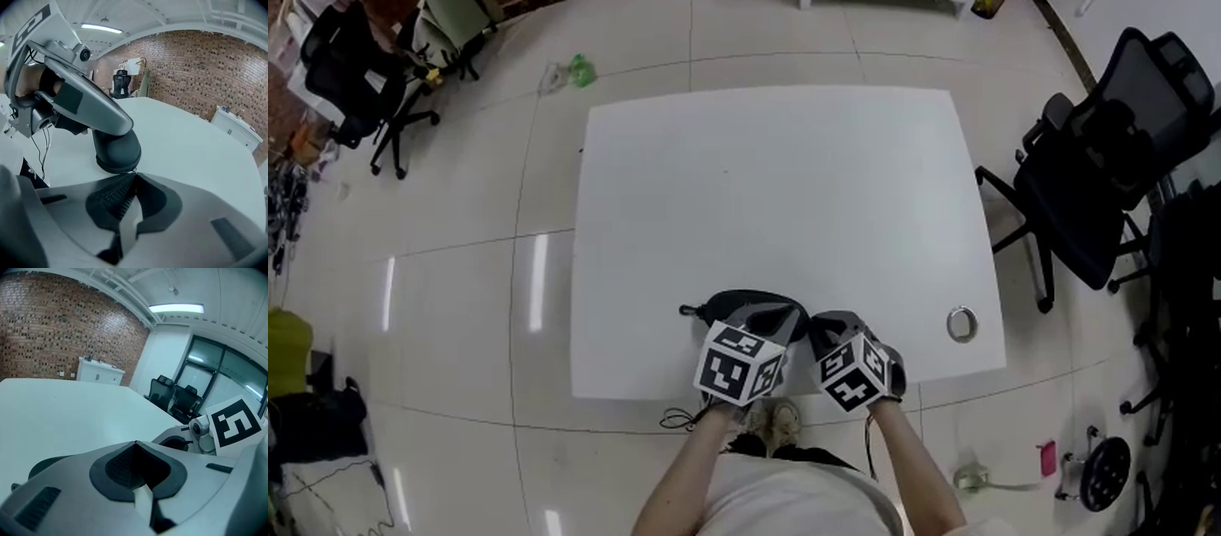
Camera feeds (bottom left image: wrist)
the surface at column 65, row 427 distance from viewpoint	0.5 feet
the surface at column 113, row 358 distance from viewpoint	6.4 feet
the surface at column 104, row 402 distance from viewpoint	1.0 feet
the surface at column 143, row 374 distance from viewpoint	8.1 feet
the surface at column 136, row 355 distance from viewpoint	7.9 feet
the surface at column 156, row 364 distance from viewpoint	7.1 feet
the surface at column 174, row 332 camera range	5.6 feet
